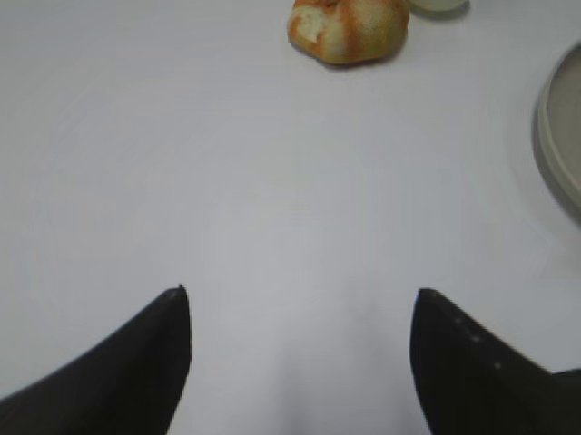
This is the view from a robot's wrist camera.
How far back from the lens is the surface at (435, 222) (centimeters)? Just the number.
33.5

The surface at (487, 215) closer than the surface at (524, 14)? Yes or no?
yes

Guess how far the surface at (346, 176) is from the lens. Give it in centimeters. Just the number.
35.3

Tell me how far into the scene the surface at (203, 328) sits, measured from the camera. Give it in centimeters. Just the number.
31.5

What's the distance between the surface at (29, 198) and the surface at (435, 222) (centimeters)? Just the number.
31.9

